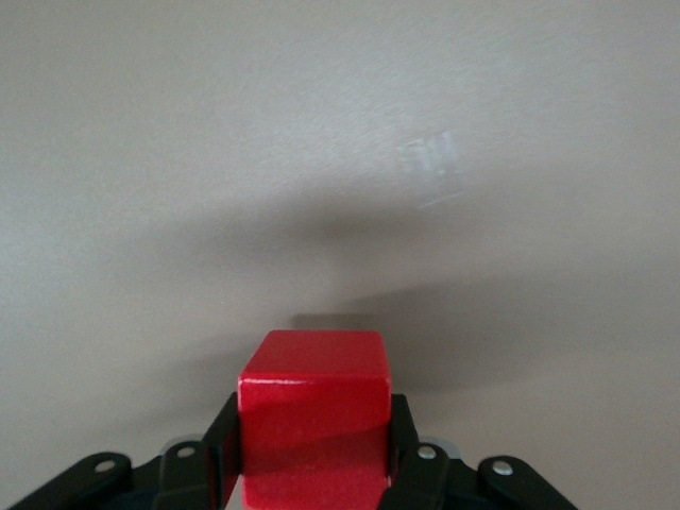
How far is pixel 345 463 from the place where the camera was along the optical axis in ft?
0.439

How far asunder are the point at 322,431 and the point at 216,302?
0.097 metres

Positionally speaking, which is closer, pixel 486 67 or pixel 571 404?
pixel 486 67

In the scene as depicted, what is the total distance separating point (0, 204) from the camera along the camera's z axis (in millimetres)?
196

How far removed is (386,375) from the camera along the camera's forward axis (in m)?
0.132

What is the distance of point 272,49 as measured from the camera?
0.596ft

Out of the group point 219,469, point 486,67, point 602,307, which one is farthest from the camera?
point 602,307

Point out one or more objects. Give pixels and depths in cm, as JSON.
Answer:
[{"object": "red block", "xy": [310, 415], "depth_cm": 13.3}]

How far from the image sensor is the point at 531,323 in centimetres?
20.4

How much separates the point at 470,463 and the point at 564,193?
0.484 ft

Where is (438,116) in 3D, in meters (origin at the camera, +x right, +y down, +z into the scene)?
(0.043, -0.065, 0.186)

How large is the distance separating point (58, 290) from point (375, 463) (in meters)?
0.176

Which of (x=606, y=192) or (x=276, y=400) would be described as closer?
(x=276, y=400)

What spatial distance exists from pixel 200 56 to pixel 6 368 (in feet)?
0.611

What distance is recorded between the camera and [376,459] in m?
0.133

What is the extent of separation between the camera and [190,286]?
20.3 centimetres

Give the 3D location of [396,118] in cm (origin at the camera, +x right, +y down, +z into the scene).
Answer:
(2.4, -6.4, 18.7)

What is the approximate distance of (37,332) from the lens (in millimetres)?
208
